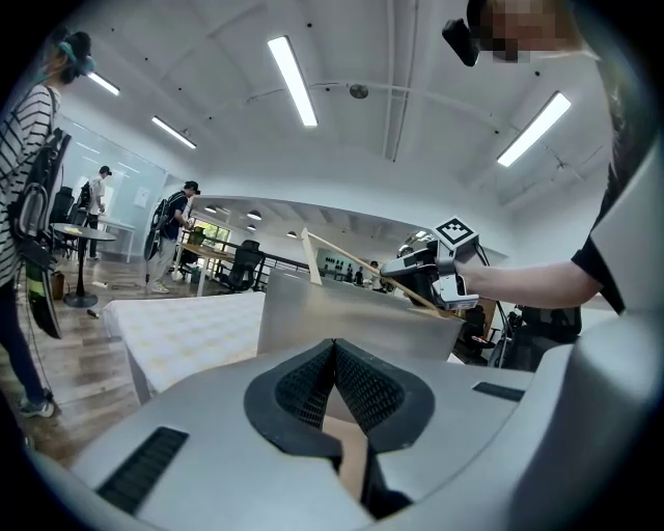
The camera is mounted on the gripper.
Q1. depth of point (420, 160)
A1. 2657 millimetres

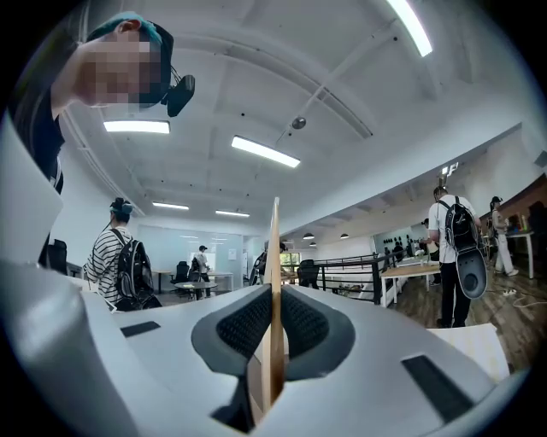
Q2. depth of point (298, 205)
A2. 4351 millimetres

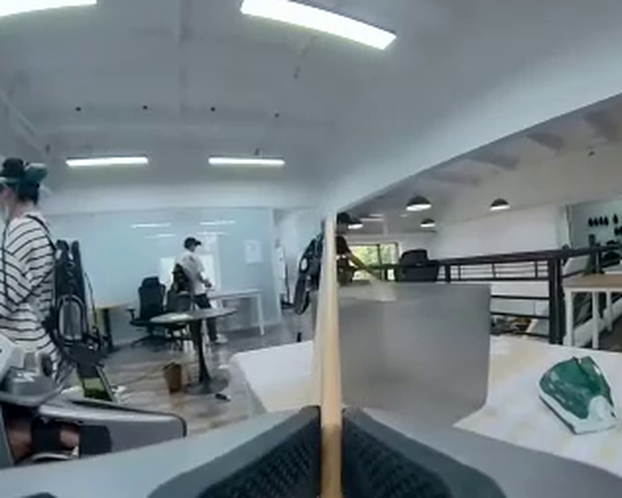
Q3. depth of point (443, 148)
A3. 3463 millimetres

